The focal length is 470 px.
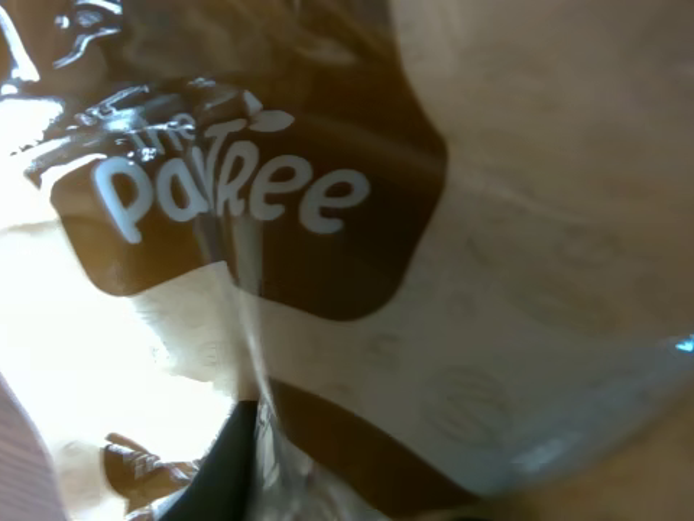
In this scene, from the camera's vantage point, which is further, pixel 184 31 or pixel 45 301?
pixel 45 301

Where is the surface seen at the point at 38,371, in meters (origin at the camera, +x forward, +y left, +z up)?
(0.100, 0.070, -0.025)

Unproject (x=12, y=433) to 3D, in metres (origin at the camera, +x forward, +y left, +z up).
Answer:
(0.111, 0.085, -0.044)

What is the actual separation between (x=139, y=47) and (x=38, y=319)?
2.41 inches

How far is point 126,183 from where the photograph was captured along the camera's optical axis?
0.081m

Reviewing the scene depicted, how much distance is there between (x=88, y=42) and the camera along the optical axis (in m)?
0.069

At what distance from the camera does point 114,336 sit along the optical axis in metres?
0.096

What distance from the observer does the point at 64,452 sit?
0.112 metres

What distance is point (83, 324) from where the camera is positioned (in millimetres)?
95

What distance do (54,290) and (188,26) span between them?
59mm

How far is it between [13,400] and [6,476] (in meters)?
0.033

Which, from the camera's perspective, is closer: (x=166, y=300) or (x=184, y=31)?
(x=184, y=31)

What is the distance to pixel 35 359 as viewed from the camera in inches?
3.89

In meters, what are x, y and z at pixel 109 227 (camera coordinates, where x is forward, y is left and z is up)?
(0.085, 0.045, 0.006)

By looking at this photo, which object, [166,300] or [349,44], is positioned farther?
[166,300]

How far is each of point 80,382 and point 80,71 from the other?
0.222 feet

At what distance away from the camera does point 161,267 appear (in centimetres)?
8.9

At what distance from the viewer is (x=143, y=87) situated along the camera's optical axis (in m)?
0.073

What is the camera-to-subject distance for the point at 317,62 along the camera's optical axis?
0.071 metres
